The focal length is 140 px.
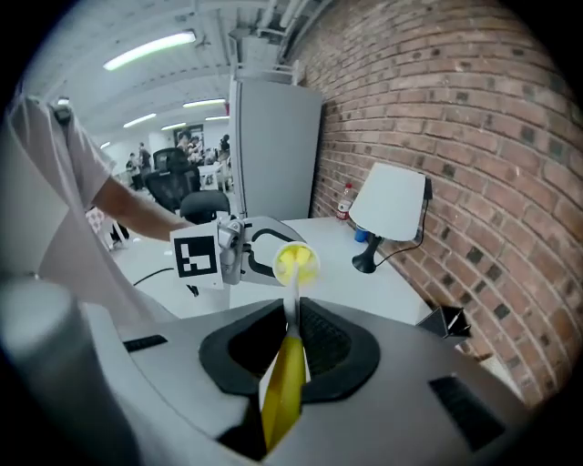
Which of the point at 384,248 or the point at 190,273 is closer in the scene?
the point at 190,273

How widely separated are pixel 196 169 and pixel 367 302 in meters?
1.349

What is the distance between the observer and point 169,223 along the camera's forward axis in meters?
0.214

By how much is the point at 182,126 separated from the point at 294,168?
17.596 ft

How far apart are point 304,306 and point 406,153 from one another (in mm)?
577

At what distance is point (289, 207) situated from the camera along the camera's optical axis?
3.335 feet

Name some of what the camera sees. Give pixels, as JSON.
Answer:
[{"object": "brush", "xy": [285, 382]}]

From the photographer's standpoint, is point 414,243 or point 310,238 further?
point 310,238

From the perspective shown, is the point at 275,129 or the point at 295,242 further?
the point at 275,129

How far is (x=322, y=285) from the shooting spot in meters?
0.412

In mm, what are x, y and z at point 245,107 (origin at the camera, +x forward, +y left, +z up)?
(582, 265, 678)

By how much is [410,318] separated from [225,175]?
12.905 feet

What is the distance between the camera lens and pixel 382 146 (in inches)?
17.90

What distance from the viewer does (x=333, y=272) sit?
45.6cm

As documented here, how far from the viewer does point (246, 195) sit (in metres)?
0.866

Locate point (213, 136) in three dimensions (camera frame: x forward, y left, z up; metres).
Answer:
(3.744, 2.726, 3.242)

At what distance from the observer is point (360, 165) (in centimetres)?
59.4

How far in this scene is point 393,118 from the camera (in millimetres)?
363
